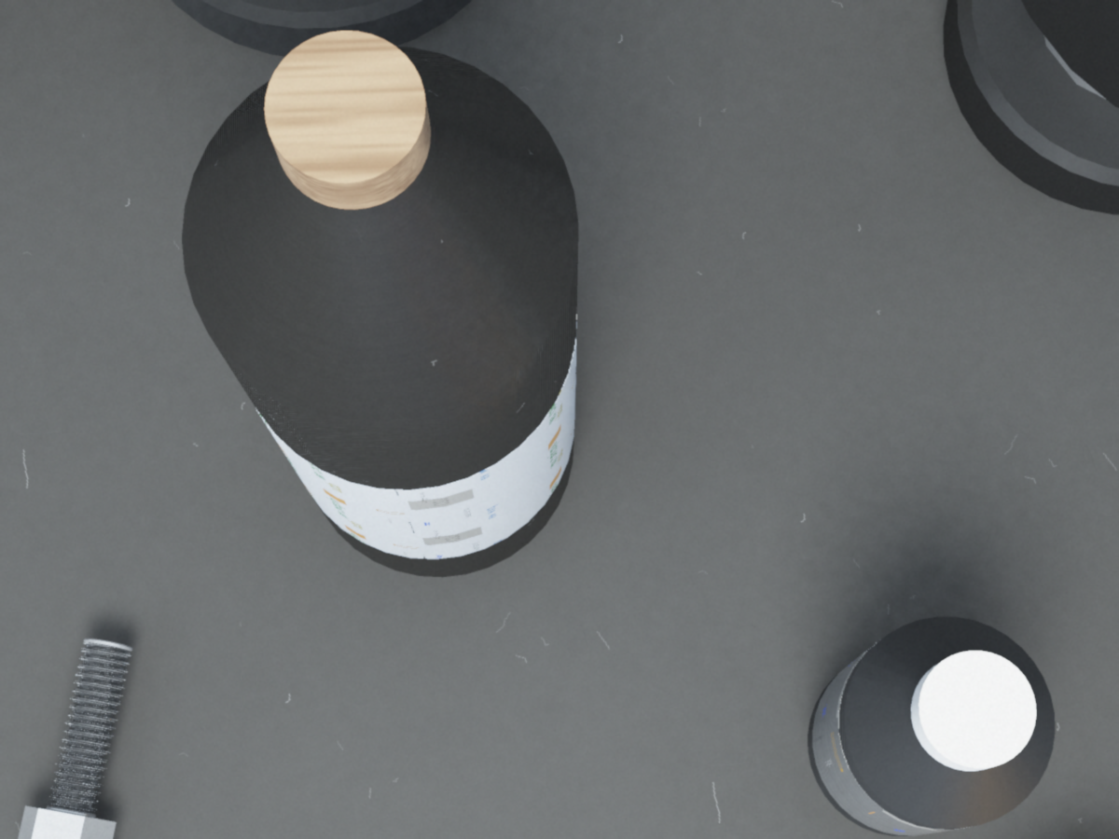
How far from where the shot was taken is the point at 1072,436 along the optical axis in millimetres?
705

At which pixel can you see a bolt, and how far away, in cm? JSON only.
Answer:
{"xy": [83, 750], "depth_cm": 66.7}

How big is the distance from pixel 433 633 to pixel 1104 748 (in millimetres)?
216

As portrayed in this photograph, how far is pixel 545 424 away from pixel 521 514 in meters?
0.087

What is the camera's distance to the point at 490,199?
44.4 cm

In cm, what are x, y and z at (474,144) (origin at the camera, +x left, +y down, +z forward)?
(1.7, -5.6, 44.2)

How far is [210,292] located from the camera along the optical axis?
466 millimetres

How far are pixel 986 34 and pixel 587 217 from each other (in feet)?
0.467

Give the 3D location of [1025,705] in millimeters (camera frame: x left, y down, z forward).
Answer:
(-120, 73, 554)

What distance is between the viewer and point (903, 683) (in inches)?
22.74

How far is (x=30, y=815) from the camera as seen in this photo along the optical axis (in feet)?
2.171

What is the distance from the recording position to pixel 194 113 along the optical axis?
2.395 ft

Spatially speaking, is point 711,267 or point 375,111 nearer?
point 375,111

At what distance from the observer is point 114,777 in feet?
2.240

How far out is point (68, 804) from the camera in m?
0.664

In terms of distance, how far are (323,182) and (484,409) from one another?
0.318 ft

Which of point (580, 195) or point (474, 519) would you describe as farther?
point (580, 195)

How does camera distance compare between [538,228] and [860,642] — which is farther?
[860,642]
